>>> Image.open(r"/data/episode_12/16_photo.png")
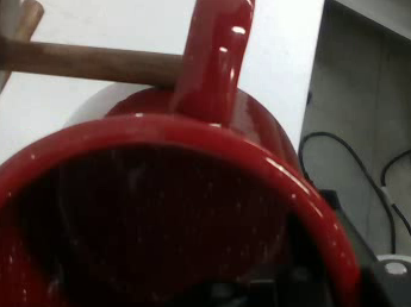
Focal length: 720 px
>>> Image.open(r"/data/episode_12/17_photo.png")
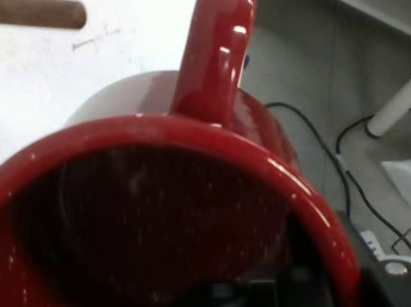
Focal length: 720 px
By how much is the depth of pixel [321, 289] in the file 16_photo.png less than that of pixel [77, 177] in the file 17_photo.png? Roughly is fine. 82 millimetres
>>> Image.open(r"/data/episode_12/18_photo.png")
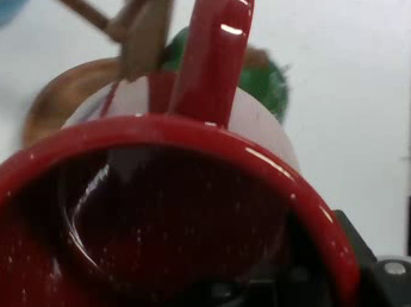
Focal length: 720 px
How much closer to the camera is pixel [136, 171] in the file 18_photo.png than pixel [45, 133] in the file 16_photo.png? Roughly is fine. 301 millimetres
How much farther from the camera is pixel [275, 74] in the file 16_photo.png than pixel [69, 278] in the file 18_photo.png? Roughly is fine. 426 millimetres
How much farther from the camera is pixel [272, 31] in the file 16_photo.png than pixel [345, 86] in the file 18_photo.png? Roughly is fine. 91 millimetres
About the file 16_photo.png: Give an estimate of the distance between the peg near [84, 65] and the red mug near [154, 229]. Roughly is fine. about 55 millimetres
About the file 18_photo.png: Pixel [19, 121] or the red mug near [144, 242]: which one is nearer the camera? the red mug near [144, 242]
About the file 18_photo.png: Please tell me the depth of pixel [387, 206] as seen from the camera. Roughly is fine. about 537 millimetres
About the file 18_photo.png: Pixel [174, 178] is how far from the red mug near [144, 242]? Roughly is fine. about 23 millimetres
